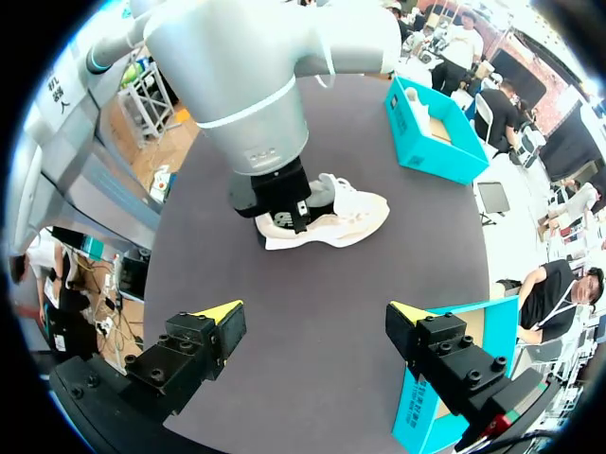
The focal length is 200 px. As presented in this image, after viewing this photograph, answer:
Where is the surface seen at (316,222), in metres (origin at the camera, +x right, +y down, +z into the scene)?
(0.000, -0.019, 0.375)

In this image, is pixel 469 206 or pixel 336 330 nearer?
pixel 336 330

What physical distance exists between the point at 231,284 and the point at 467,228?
0.677 metres

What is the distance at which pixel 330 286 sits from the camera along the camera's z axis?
0.406 meters

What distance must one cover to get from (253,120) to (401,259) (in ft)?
1.405

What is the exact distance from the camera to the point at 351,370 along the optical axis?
34.9cm

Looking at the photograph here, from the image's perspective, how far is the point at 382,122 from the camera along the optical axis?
60.1 centimetres

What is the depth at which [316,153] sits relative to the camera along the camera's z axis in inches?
20.29

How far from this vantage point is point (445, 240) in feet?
1.555

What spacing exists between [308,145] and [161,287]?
0.537m

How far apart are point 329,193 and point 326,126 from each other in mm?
337

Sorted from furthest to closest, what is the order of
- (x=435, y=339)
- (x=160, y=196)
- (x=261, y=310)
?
(x=160, y=196) → (x=261, y=310) → (x=435, y=339)

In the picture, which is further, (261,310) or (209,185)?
(209,185)

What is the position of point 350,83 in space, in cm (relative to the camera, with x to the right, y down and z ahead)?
(14.7, -64.8, 68.0)

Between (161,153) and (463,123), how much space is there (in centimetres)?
220.2

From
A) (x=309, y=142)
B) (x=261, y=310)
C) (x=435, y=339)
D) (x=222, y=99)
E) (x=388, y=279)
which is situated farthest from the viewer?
(x=309, y=142)

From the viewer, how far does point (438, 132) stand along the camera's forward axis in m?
0.630

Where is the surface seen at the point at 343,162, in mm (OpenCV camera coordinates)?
(71, -192, 515)

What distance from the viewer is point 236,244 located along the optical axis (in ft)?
1.353

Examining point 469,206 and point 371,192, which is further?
point 469,206

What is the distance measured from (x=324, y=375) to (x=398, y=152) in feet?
2.064

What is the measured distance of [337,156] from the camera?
0.519m

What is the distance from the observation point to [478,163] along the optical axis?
17.31 inches
